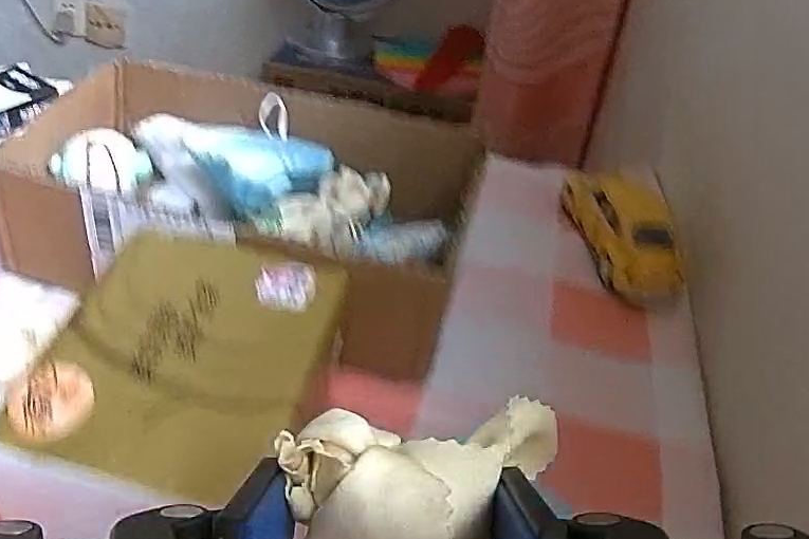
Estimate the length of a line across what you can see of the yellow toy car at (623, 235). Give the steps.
Real span: about 5.6 cm
Opposite edges: (589, 255), (670, 208)
Span in the image = sqrt((670 - 589)^2 + (255 - 208)^2) = 94 px
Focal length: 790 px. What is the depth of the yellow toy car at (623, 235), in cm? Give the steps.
Distance from the camera = focal length * real span / span in the image = 790 * 5.6 / 94 = 47.1 cm
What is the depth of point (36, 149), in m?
0.37
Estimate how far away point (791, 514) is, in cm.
26.0
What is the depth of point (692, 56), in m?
0.54
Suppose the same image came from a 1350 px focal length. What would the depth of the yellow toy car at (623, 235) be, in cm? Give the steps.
Distance from the camera = focal length * real span / span in the image = 1350 * 5.6 / 94 = 80.4 cm
